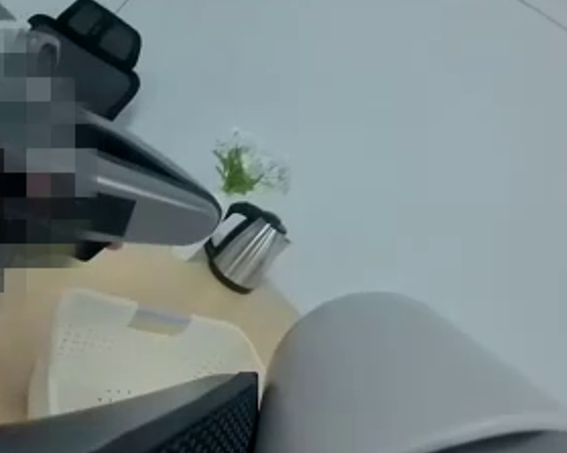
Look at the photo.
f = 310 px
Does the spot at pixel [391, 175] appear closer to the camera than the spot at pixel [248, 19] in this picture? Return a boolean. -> True
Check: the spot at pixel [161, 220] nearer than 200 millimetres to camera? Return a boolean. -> True
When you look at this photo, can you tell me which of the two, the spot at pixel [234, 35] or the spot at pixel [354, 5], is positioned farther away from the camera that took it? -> The spot at pixel [234, 35].
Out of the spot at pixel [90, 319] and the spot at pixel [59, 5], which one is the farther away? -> The spot at pixel [59, 5].
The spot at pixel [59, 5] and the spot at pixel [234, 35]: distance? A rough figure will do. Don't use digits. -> Eight hundred seventy-two millimetres.
